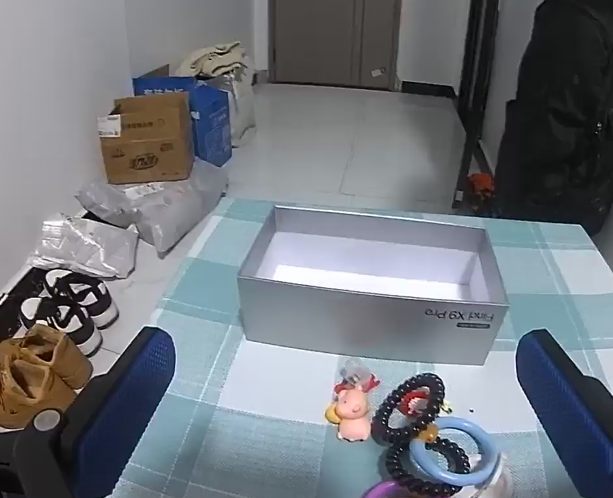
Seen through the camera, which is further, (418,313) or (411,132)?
(411,132)

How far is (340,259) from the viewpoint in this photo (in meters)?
0.352

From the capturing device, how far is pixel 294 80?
2.505 metres

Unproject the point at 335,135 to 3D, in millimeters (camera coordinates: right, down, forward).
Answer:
(128, -511, 1756)

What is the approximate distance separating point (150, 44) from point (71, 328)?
41.97 inches

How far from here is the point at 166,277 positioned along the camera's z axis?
993 millimetres

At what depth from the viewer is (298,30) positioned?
2.294 m

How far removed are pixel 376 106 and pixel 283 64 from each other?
0.768 m

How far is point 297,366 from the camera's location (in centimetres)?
27.9

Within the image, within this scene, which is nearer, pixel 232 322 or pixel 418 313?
pixel 418 313

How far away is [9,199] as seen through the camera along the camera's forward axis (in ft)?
2.601

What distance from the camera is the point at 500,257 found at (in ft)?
1.233

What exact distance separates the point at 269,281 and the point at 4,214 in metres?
0.904

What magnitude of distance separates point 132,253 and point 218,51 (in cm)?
83.8

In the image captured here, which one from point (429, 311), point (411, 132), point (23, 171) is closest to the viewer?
point (429, 311)

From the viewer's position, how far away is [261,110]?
6.752 feet

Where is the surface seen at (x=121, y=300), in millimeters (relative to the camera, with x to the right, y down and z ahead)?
(-460, 132, 914)
